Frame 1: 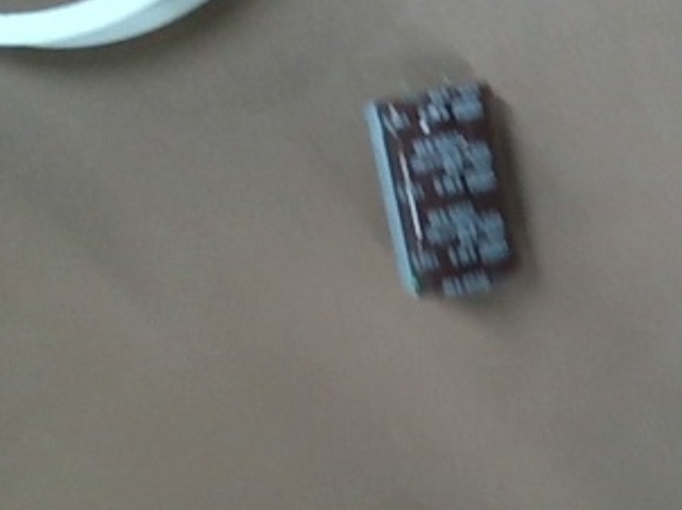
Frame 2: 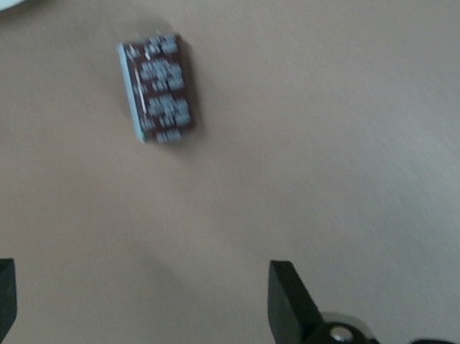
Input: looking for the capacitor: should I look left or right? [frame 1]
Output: right
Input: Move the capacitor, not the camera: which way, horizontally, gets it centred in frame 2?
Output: right
